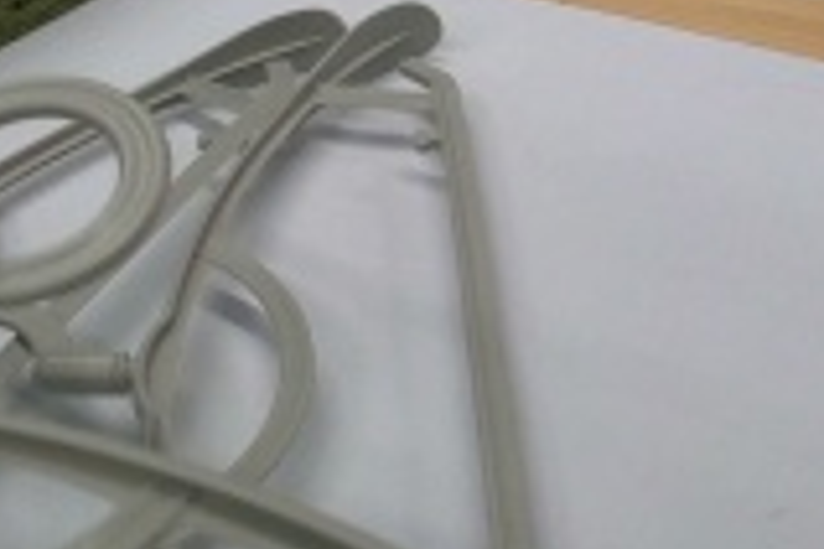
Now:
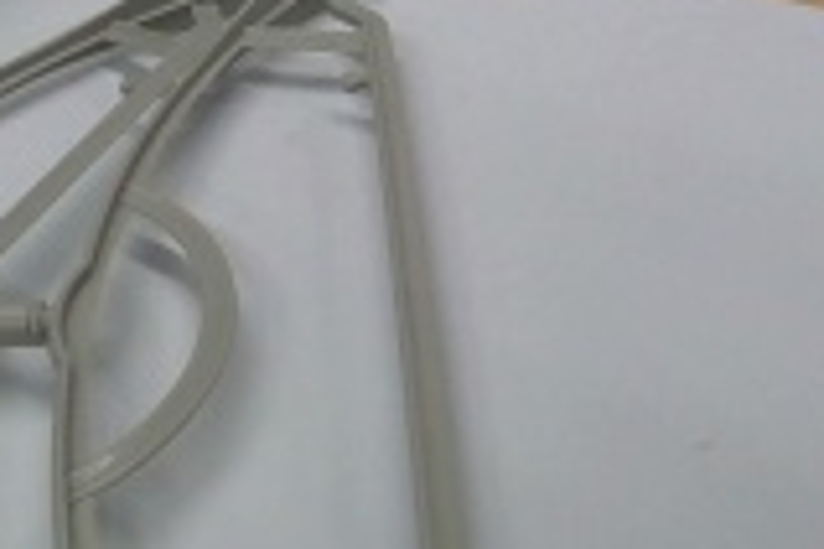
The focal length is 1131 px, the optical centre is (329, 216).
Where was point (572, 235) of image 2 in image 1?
[643, 298]
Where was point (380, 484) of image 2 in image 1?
[457, 541]
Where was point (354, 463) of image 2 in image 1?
[431, 520]
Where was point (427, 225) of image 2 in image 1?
[499, 284]
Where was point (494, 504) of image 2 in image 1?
out of view
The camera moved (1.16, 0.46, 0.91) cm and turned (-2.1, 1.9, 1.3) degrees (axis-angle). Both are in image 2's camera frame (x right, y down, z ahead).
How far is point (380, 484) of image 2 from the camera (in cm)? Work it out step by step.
In image 1: (457, 541)
Lens distortion: small
Corrected for the turn = (457, 541) rotated by (2.1, -1.9, -1.3) degrees = (425, 493)
Shift in x = 425 - 380 = 45 px
Pixels from centre = 425 - 329 = 96 px
Depth = (focal length * move right - pixels from centre * move ahead) / shift = (1131 * 1.16 - 96 * 0.91) / 45 = (1311.96 - 87.36) / 45 = 1224.6 / 45 = 27.2 cm
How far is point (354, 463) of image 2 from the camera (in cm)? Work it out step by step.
In image 1: (431, 520)
Lens distortion: small
Corrected for the turn = (431, 520) rotated by (2.1, -1.9, -1.3) degrees = (399, 473)
Shift in x = 399 - 354 = 45 px
Pixels from centre = 399 - 329 = 70 px
Depth = (focal length * move right - pixels from centre * move ahead) / shift = (1131 * 1.16 - 70 * 0.91) / 45 = (1311.96 - 63.7) / 45 = 1248.26 / 45 = 27.7 cm
